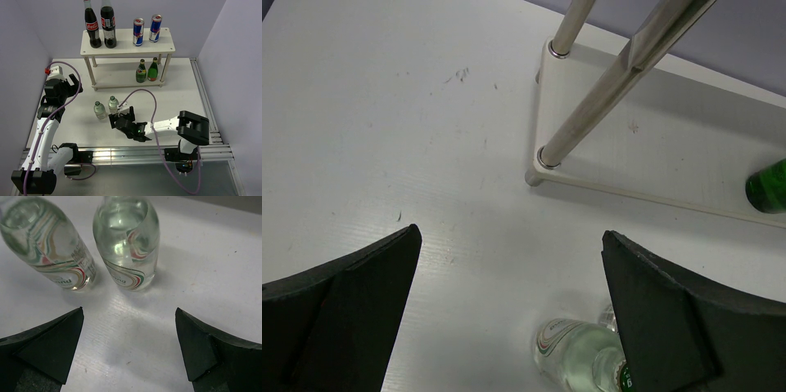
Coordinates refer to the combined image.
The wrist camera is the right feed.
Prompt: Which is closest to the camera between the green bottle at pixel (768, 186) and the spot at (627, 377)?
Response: The spot at (627, 377)

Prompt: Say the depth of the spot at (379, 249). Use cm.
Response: 11.3 cm

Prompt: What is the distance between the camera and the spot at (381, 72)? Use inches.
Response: 16.0 in

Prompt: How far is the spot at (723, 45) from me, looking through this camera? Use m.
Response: 0.519 m

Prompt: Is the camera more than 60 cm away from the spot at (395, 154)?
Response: No

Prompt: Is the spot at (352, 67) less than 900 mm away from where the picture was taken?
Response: Yes

